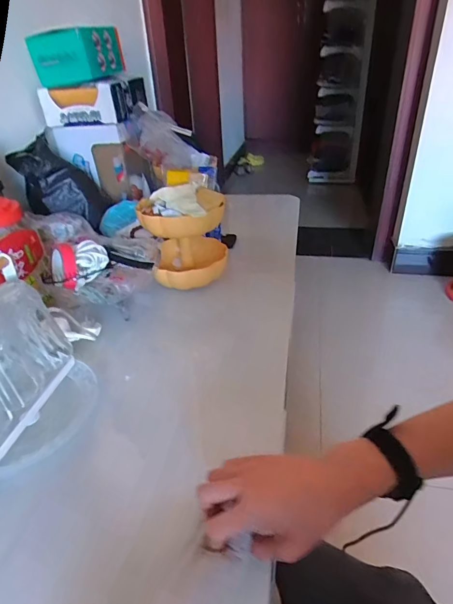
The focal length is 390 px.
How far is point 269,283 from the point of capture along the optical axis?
1.376m

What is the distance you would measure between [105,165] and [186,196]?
0.503 metres

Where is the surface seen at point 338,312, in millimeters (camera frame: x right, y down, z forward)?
(549, 53, 1889)

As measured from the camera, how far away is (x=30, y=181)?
3.190ft

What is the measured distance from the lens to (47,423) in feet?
1.818

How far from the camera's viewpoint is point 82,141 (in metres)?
1.096

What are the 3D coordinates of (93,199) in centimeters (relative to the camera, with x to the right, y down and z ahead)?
(-35.6, -27.5, 103.3)

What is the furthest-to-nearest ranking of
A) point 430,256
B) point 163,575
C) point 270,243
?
point 430,256, point 270,243, point 163,575

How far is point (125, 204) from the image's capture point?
102.4cm

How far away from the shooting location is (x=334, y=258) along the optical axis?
6.812ft

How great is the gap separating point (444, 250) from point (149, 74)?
5.212ft

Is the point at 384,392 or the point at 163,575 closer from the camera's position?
the point at 163,575

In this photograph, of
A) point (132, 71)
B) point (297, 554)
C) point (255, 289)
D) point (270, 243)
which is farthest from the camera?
point (132, 71)

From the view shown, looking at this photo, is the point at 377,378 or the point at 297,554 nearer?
the point at 297,554

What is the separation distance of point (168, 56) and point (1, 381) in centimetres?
177.1

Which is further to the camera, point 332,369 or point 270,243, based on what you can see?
point 332,369

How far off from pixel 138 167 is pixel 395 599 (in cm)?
118.2

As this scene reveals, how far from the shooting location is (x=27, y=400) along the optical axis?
1.716 ft

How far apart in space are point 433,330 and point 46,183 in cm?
170.1

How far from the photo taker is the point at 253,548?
354 mm

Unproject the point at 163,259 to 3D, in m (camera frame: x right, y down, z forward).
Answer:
(-0.153, -0.103, 0.941)

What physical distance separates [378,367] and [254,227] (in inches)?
41.47

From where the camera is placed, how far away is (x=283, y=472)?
0.349 m
